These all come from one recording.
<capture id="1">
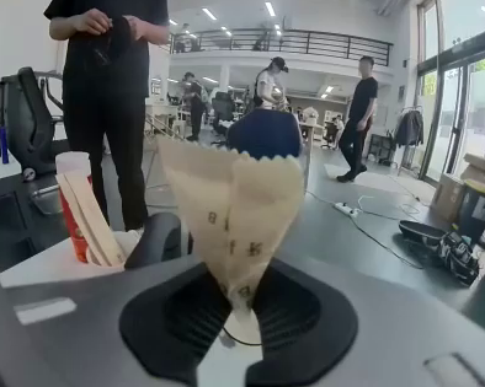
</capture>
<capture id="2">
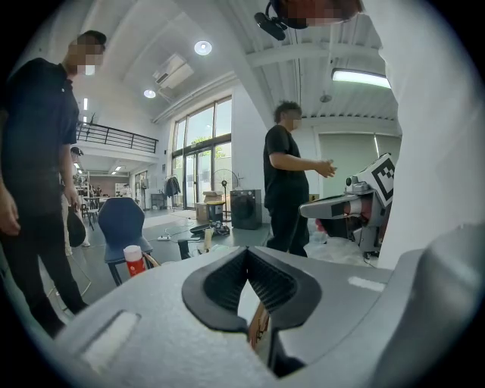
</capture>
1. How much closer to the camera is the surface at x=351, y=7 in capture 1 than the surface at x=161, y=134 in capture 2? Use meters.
1.67 m
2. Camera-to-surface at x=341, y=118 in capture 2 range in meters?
roughly 2.05 m
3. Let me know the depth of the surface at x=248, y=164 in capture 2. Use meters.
roughly 3.18 m
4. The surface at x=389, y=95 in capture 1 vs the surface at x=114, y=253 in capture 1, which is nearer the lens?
the surface at x=114, y=253 in capture 1
